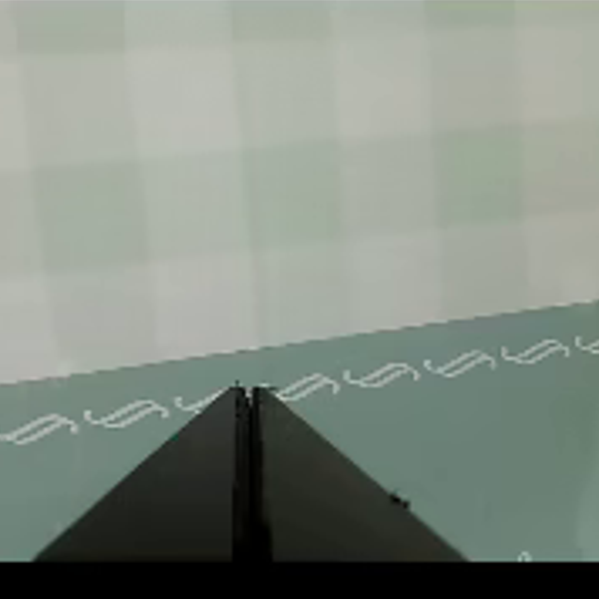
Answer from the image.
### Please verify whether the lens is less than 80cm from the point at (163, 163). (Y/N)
Y.

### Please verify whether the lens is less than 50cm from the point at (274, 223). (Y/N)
Y.

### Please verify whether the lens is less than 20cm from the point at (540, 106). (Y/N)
N.

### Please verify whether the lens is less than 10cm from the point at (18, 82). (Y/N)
N.

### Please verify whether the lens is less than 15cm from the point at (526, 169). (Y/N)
N.

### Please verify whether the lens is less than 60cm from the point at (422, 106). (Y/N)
Y.

